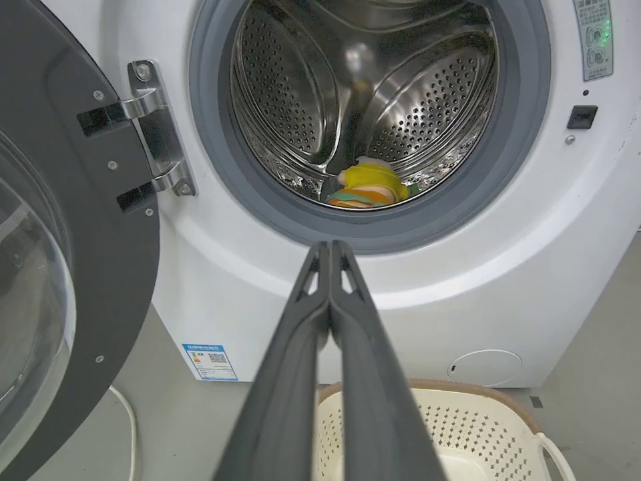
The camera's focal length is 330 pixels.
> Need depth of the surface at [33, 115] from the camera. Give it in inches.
9
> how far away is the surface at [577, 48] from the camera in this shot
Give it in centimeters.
25
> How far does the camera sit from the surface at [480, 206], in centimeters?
35
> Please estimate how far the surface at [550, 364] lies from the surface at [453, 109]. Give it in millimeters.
492
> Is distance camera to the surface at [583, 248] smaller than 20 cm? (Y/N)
N
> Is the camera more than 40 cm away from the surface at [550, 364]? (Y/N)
Y
